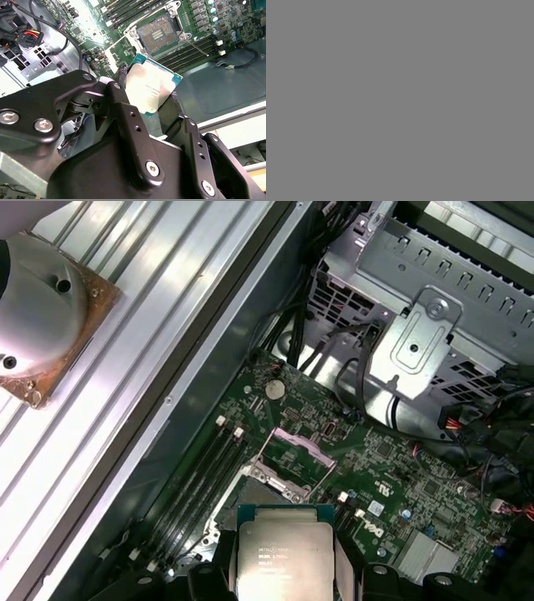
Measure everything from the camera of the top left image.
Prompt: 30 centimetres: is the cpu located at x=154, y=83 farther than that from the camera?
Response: Nope.

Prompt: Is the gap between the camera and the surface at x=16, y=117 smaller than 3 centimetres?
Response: Nope.

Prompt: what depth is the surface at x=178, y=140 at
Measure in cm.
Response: 10.7

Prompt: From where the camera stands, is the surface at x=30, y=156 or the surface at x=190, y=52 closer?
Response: surface at x=30, y=156

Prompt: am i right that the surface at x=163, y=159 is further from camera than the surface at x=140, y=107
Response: Nope.

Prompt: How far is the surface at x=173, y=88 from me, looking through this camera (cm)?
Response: 14.8

